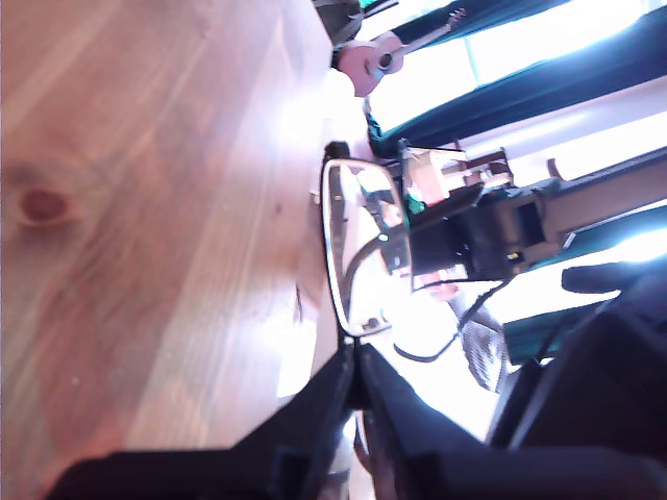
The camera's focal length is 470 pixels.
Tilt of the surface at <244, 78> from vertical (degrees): 90
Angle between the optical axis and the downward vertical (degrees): 70
